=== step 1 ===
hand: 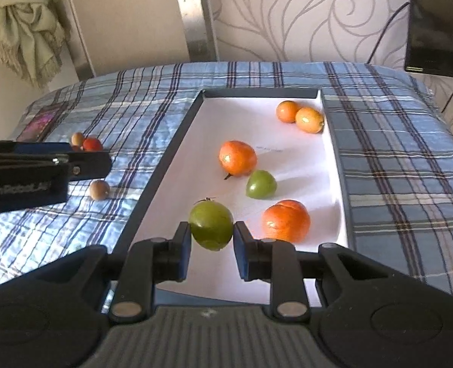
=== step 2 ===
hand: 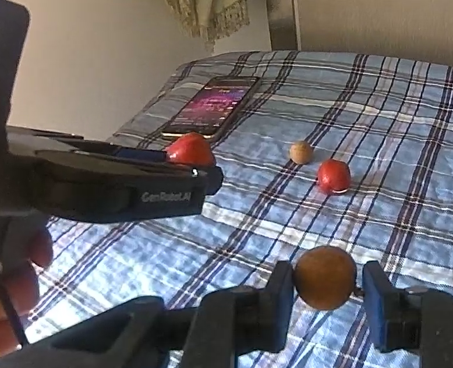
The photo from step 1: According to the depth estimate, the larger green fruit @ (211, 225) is 5.5 in from the camera.
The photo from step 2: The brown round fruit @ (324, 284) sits 5.3 in from the camera.
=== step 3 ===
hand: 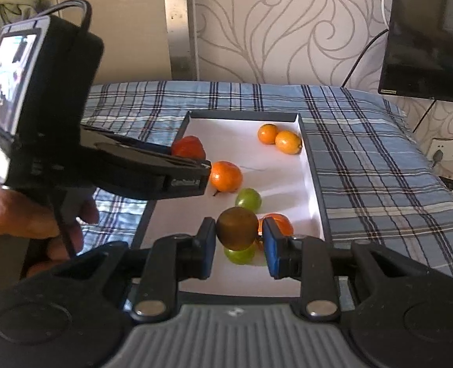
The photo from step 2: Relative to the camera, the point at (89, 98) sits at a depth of 25.9 in.
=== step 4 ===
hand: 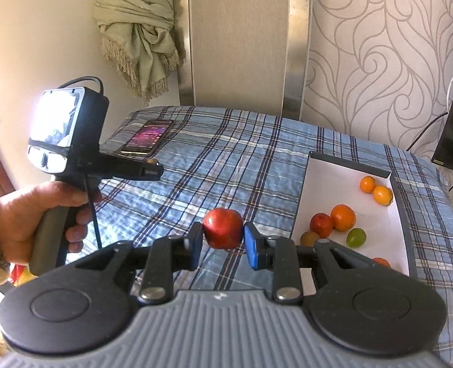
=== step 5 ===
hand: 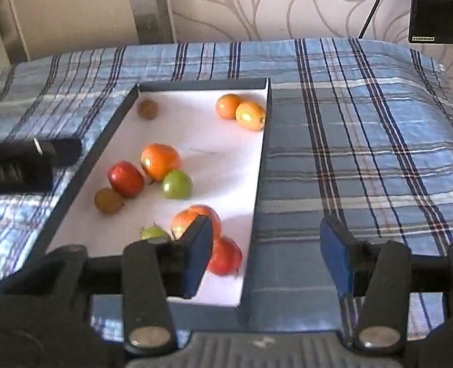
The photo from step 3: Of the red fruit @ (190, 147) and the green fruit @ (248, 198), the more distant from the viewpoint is the green fruit.
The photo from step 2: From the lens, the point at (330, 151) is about 17.2 in away.
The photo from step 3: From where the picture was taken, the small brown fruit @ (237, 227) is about 5.5 in away.
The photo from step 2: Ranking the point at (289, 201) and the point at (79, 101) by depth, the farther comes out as the point at (79, 101).
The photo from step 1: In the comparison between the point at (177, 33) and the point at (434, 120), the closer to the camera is the point at (434, 120).
